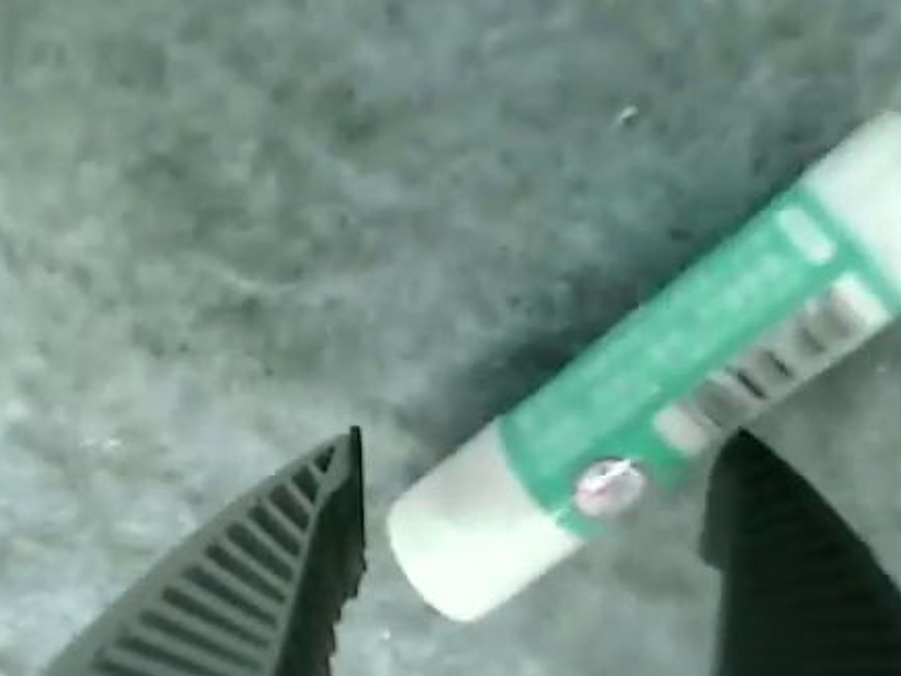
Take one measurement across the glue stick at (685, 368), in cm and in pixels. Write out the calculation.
True size ≈ 2.0 cm
Edges: (641, 308), (731, 432)
Size in pixels = √((731 - 641)² + (432 - 308)²) = 153 px
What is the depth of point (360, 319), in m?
0.13
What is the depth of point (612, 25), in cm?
11.0
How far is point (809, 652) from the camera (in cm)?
8.5
